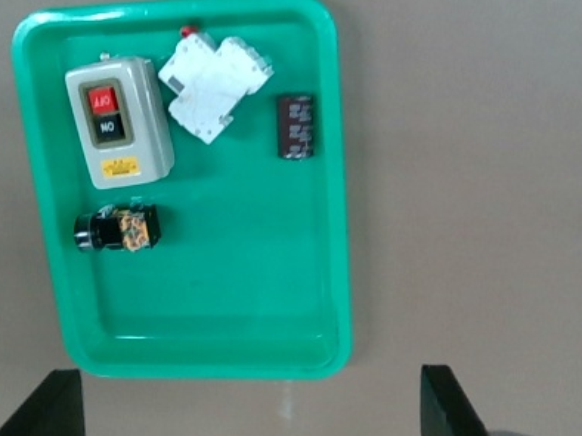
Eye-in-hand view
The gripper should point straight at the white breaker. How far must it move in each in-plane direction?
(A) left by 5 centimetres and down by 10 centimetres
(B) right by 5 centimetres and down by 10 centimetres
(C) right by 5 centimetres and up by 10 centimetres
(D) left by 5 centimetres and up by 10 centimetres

D

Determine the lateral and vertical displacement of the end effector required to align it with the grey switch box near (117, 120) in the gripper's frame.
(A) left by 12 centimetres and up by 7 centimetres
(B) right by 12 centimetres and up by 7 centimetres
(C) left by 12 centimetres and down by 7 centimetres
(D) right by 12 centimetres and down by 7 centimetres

A

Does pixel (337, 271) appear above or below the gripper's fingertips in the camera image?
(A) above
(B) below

A

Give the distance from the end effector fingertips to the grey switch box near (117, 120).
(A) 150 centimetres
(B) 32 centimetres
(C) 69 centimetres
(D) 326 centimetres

B

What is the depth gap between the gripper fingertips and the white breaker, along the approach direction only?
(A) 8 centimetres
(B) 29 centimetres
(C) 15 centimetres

B

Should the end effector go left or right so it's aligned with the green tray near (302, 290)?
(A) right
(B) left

A

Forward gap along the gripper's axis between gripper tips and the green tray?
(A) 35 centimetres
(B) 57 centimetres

A

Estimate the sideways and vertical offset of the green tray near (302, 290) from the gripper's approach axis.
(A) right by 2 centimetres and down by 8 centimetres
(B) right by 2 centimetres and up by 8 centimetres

A

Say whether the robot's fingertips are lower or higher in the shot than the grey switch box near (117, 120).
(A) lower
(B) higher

A

